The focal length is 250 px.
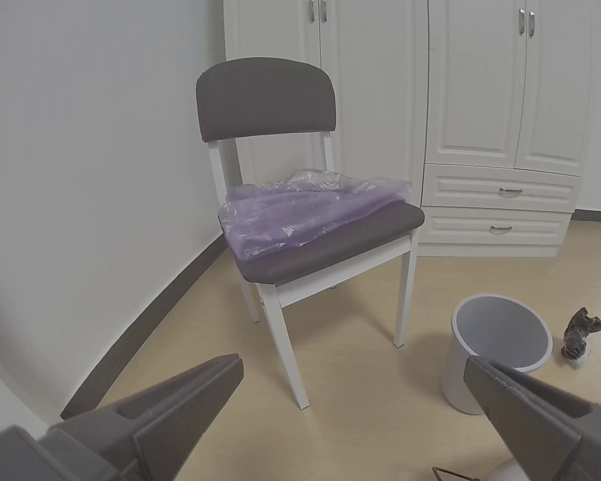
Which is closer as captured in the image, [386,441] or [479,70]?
[386,441]

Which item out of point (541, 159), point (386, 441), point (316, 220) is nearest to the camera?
point (316, 220)

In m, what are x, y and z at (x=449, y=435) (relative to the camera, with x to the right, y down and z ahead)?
(0.319, 0.459, 0.406)

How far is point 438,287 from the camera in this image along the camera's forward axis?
0.861 meters

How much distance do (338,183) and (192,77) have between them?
0.940 m

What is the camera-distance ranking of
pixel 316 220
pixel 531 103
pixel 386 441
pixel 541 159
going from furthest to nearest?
pixel 541 159 → pixel 531 103 → pixel 386 441 → pixel 316 220

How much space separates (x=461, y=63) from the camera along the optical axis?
64.1cm

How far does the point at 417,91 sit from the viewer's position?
0.744m

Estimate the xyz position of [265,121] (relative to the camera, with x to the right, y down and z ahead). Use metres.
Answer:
(-0.100, -0.308, 0.610)

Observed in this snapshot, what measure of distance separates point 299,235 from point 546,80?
1123 mm

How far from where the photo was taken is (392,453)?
41.3 cm

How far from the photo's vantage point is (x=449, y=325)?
69.2 cm

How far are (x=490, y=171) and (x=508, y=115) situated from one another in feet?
0.778

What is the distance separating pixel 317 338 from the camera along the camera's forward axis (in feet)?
2.492

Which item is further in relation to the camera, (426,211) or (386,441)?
(426,211)

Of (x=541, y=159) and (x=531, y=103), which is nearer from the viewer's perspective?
(x=531, y=103)

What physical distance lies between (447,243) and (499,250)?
279mm

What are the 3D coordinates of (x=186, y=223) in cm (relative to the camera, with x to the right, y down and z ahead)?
(-50.9, -7.2, 107.4)

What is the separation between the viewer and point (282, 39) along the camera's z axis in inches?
30.89

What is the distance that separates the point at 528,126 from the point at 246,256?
110.9 centimetres

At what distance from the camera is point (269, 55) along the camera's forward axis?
2.718ft

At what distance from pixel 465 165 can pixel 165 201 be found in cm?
120.8

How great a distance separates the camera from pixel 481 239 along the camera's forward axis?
3.058 ft
